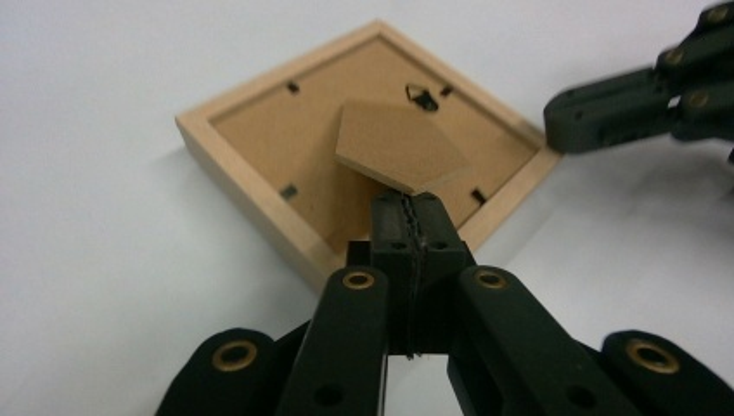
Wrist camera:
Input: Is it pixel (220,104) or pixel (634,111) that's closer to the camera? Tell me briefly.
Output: Of pixel (220,104) and pixel (634,111), nearest the camera position is pixel (634,111).
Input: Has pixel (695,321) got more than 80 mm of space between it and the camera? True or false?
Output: true
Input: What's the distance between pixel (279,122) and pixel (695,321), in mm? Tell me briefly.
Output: distance from pixel (279,122) to pixel (695,321) is roughly 201 mm
